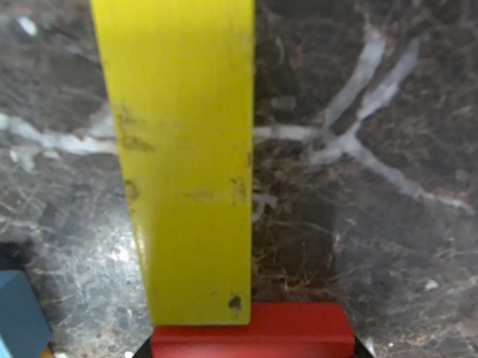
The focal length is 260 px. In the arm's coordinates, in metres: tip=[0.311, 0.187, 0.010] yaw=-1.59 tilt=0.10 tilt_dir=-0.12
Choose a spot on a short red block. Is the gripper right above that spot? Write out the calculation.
Short red block: at (252, 357)
Spot straight below the gripper: (251, 340)
Offset right in the image ≈ 0.001 m
Offset up in the image ≈ 0.011 m, after correcting for the viewing angle (in raw pixels, the point is below the landing spot)
Image right, in the arm's axes = (cos(yaw), sin(yaw)) = (cos(-1.59), sin(-1.59)) = (-0.019, -1.000)
Image up, in the arm's axes = (-sin(yaw), cos(yaw)) = (1.000, -0.019)
Move = offset right × image right + offset up × image up = 0.001 × (-0.019, -1.000) + 0.011 × (1.000, -0.019) = (0.011, -0.001) m
New position = tip + move = (0.311, 0.187) + (0.011, -0.001) = (0.322, 0.186) m
Length of the move = √(0.011² + (-0.001)²) = 0.011 m
Lined up (within 0.02 m)? 0.011 < 0.02, so yes
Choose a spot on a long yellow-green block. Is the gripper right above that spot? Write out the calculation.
Long yellow-green block: at (183, 138)
Spot straight below the gripper: (251, 340)
Offset right in the image ≈ -0.014 m
Offset up in the image ≈ 0.072 m
Image right, in the arm's axes = (cos(yaw), sin(yaw)) = (cos(-1.59), sin(-1.59)) = (-0.019, -1.000)
Image up, in the arm's axes = (-sin(yaw), cos(yaw)) = (1.000, -0.019)
Move = offset right × image right + offset up × image up = -0.014 × (-0.019, -1.000) + 0.072 × (1.000, -0.019) = (0.072, 0.013) m
New position = tip + move = (0.311, 0.187) + (0.072, 0.013) = (0.383, 0.200) m
Length of the move = √(0.072² + 0.013²) = 0.073 m
Lined up (within 0.02 m)? 0.073 ≥ 0.02, so no
